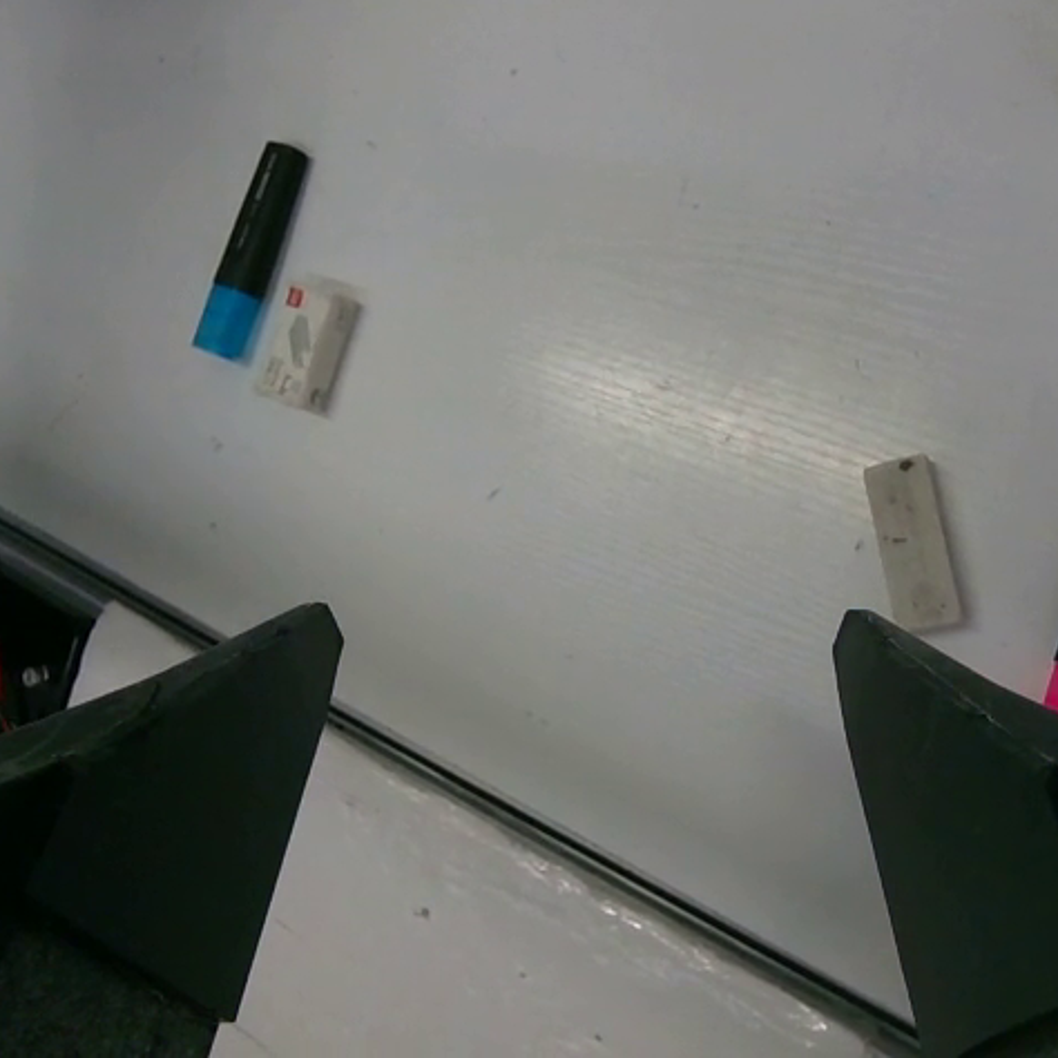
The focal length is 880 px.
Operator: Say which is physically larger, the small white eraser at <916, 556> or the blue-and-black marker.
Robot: blue-and-black marker
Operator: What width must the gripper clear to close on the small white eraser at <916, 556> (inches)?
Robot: 0.8
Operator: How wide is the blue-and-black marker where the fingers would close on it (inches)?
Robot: 1.0
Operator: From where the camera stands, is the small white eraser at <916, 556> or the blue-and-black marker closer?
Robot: small white eraser
